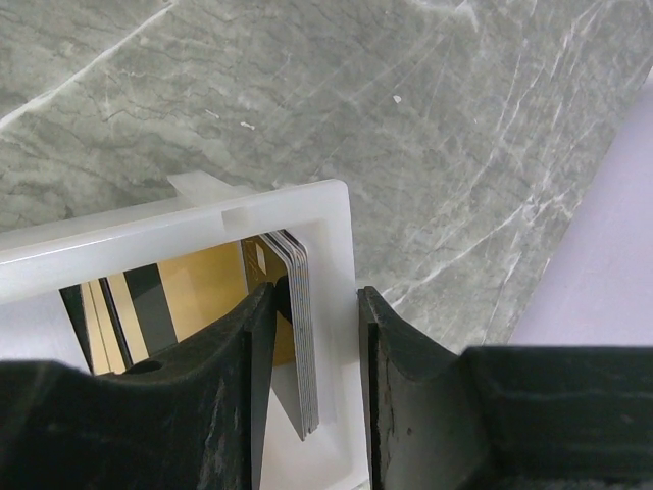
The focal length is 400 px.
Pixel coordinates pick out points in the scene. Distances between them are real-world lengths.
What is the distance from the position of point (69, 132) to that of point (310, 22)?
117mm

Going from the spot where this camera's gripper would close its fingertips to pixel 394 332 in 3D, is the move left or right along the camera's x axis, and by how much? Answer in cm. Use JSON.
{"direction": "right", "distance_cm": 1.7}

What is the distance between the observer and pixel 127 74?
0.156 meters

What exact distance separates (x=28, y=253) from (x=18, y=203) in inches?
3.07

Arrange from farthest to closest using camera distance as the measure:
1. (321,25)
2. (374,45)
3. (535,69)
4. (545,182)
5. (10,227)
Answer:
(545,182), (535,69), (374,45), (321,25), (10,227)

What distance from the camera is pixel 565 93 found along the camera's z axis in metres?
0.332

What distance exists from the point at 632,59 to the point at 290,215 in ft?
1.414

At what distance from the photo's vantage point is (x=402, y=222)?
26.5cm

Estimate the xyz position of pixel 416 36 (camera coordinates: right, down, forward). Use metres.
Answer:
(0.048, -0.119, 0.230)

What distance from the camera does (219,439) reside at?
0.076 metres

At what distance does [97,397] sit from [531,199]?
36.7 cm

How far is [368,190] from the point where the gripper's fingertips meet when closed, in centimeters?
10.7

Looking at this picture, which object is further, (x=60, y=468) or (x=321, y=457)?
(x=321, y=457)

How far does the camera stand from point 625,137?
16.53 inches

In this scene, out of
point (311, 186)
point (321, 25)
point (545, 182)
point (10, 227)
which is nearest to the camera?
point (311, 186)

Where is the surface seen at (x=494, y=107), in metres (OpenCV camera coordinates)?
(0.115, -0.096, 0.286)

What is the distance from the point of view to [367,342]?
0.118 metres

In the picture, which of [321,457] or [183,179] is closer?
[321,457]

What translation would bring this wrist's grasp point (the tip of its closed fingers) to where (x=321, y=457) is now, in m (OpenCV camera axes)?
(-0.002, 0.068, 0.007)

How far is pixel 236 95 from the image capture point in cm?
18.2

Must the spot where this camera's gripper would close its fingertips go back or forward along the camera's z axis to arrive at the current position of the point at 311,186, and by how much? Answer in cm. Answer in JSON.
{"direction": "back", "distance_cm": 3.3}

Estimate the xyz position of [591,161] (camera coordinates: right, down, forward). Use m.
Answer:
(0.253, -0.079, 0.391)

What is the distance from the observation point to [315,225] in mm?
119

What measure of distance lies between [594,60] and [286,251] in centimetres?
36.2

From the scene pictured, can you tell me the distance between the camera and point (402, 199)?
0.260 meters

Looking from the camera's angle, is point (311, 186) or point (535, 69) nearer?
point (311, 186)

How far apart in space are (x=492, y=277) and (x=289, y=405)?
0.250 m
